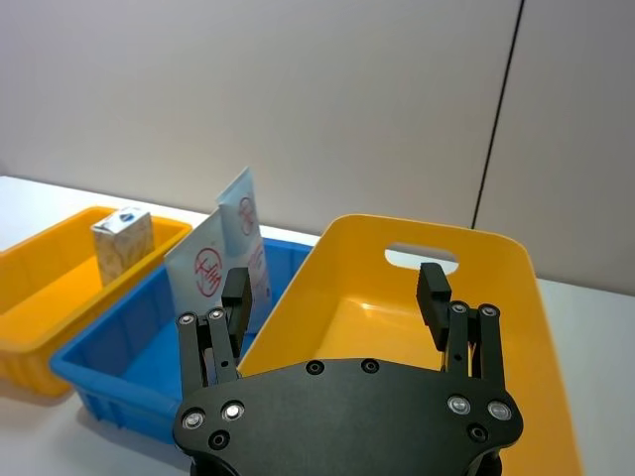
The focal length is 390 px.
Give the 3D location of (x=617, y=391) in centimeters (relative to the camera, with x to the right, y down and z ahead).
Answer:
(29.5, 15.4, 38.1)

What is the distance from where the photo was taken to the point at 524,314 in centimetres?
33.2

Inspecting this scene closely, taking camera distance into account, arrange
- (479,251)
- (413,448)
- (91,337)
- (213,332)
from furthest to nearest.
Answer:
(479,251) > (91,337) > (213,332) > (413,448)

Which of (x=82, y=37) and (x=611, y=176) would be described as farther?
(x=82, y=37)

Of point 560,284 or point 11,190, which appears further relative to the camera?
point 11,190

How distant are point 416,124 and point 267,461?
453 mm

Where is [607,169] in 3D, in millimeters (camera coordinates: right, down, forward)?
(327, -76, 437)

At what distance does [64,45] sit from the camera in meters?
0.604

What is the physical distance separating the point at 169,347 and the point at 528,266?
370 millimetres

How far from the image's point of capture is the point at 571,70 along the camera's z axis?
405 millimetres

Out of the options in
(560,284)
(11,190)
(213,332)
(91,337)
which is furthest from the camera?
(11,190)

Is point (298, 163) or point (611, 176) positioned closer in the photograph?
point (611, 176)

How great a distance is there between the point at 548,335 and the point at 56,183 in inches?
34.37

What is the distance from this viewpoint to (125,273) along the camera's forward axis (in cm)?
41.6

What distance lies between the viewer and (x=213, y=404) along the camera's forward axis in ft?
0.373

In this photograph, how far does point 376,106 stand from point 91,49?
0.450 metres

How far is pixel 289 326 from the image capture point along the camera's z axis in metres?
0.329

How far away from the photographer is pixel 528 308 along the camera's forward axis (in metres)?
0.327

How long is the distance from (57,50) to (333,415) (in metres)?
0.741

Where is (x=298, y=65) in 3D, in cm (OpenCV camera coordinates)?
(-2.7, -21.9, 50.2)

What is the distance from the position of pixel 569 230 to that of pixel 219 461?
20.40 inches

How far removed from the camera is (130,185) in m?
0.715

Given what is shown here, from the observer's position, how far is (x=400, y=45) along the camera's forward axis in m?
0.449
